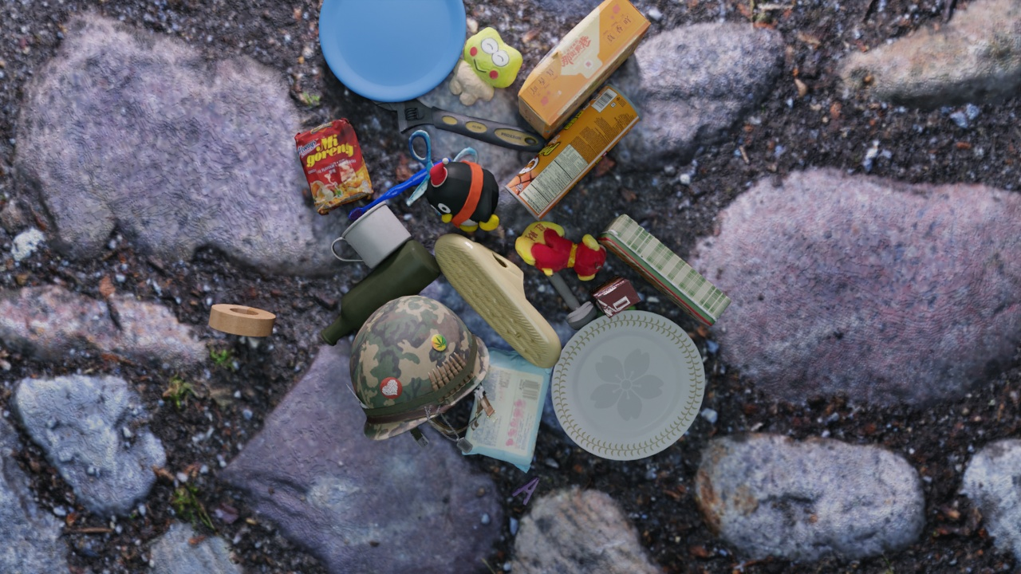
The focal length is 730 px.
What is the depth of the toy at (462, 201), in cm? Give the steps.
Opposite edges: (424, 196), (499, 196)
Actual span parallel to the image plane ≈ 11.0 cm
Span in the image = 499 − 424 = 75 px
Depth = focal length × actual span / span in the image = 730 × 11.0 / 75 = 107.1 cm
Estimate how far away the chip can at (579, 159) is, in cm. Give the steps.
Opposite edges: (626, 97), (523, 204)
Actual span parallel to the image plane ≈ 22.3 cm
Span in the image = √((626 − 523)² + (204 − 97)²) = 149 px
Depth = focal length × actual span / span in the image = 730 × 22.3 / 149 = 109.3 cm
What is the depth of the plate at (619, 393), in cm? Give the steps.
Opposite edges: (551, 384), (706, 384)
Actual span parallel to the image plane ≈ 24.2 cm
Span in the image = 706 − 551 = 155 px
Depth = focal length × actual span / span in the image = 730 × 24.2 / 155 = 114.0 cm
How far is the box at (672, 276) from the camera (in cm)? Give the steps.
Opposite edges: (609, 225), (721, 315)
Actual span parallel to the image plane ≈ 21.4 cm
Span in the image = √((721 − 609)² + (315 − 225)²) = 144 px
Depth = focal length × actual span / span in the image = 730 × 21.4 / 144 = 108.5 cm
